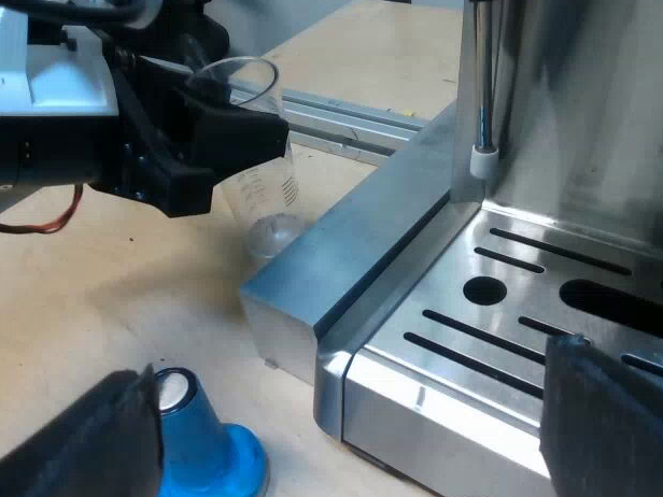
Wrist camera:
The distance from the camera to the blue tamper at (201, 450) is 26.8 cm.
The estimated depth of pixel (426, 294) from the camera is 29.6 cm.
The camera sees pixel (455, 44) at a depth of 62.3 cm.
